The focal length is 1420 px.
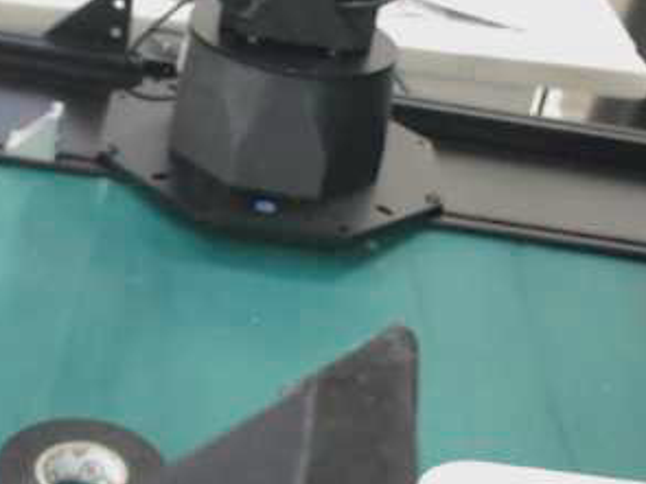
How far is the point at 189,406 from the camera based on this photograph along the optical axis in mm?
658

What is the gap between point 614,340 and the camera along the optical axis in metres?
0.786

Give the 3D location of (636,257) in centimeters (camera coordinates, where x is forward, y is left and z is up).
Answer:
(88.6, -19.3, -1.0)

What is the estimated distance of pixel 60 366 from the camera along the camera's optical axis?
26.22 inches

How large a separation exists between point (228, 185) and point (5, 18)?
372 millimetres

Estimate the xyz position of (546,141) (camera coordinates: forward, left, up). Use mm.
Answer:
(1009, -157, 71)

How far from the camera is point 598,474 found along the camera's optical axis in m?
0.670

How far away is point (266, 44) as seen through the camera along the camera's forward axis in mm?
798

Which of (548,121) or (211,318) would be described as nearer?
(211,318)

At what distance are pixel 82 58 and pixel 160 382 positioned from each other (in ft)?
1.202

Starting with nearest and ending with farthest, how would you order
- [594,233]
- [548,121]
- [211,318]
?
[211,318] < [594,233] < [548,121]

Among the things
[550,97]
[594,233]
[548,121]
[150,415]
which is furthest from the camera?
[550,97]

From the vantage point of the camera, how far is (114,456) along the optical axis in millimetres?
579

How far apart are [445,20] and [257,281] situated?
591 millimetres

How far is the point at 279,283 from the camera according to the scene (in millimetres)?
775

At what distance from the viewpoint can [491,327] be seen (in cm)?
77.6

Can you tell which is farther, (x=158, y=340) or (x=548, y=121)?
(x=548, y=121)

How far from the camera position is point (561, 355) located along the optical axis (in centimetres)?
76.1

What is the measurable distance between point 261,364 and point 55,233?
0.155 meters

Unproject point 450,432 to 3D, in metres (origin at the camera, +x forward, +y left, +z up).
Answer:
(0.678, -0.061, -0.091)

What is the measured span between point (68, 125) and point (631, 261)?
0.362 m

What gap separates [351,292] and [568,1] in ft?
2.387

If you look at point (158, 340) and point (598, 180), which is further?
point (598, 180)
